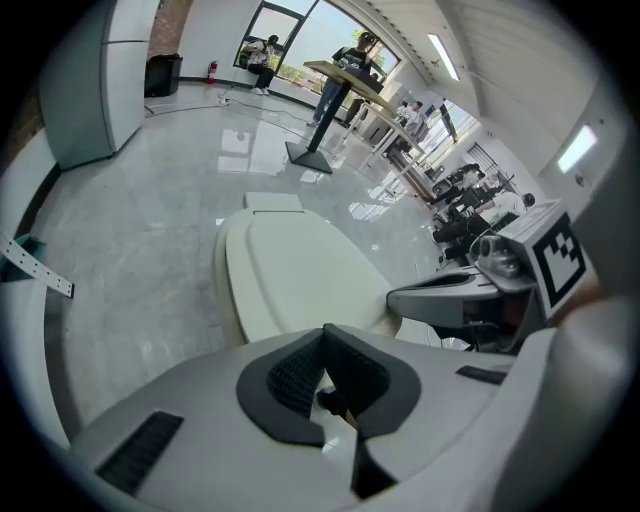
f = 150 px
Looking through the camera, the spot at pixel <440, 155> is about 416 cm away.
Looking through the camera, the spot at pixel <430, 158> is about 448 cm away.
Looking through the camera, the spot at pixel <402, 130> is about 156 cm away.
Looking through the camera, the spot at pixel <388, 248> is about 106 cm away.
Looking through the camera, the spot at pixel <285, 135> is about 124 cm away.
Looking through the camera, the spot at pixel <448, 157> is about 398 cm away.
